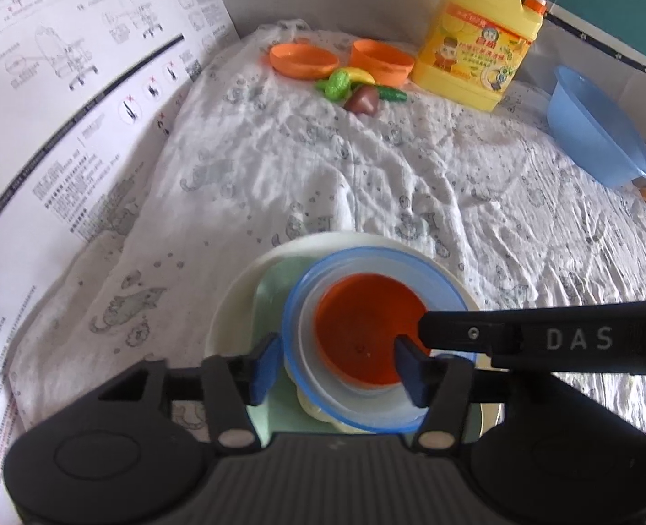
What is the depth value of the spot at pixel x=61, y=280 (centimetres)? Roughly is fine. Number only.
22
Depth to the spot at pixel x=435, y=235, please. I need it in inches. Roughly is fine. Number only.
11
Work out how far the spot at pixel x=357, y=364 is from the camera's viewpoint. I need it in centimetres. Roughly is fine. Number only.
17
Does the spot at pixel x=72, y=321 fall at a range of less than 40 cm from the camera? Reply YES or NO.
YES.
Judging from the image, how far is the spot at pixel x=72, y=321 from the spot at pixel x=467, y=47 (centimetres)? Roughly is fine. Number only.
55
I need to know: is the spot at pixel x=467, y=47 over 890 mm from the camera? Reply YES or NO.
NO.
